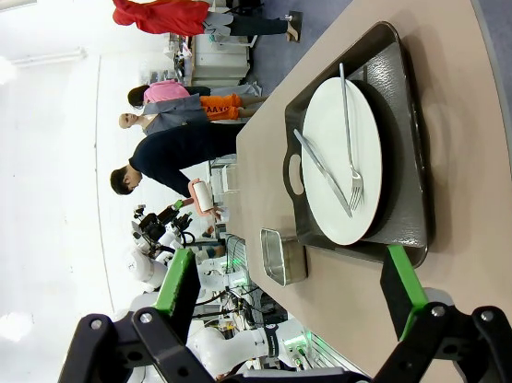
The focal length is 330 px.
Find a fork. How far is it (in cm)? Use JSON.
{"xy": [348, 135], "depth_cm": 46.7}
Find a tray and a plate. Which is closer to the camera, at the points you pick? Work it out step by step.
Tray: at (410, 145), depth ≈ 37.7 cm
Plate: at (369, 152), depth ≈ 42.8 cm
Compare the depths: 37.7 < 42.8
Closer: tray
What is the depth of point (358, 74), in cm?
46.9
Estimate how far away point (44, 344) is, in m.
3.47
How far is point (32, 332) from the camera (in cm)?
342.1
